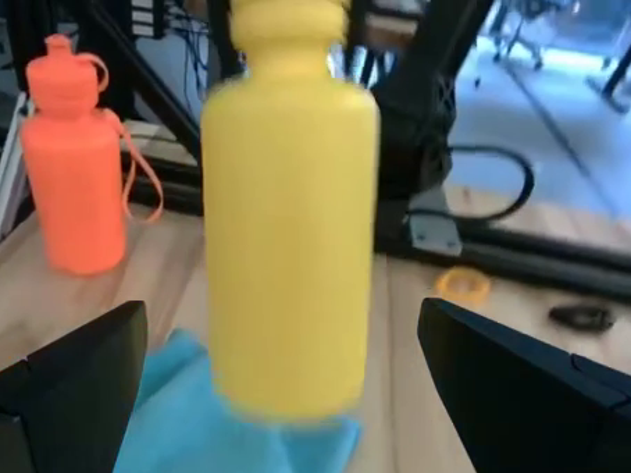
Operator: Starting above the yellow bottle at pixel (288, 120), does the gripper need to move right in the image to reach the orange bottle at pixel (72, 132)?
Robot: no
Operator: In image pixels, stepping by dx = x of the orange bottle at pixel (72, 132) minus x of the yellow bottle at pixel (288, 120) moves you which way, right or left?
Robot: left
Operator: Would you be wrong to say the teal cloth at pixel (199, 457) is in neither the centre nor the right of the picture?
Robot: no
Operator: Would turning the camera right reduce the error in centring the teal cloth at pixel (199, 457)?
Robot: no
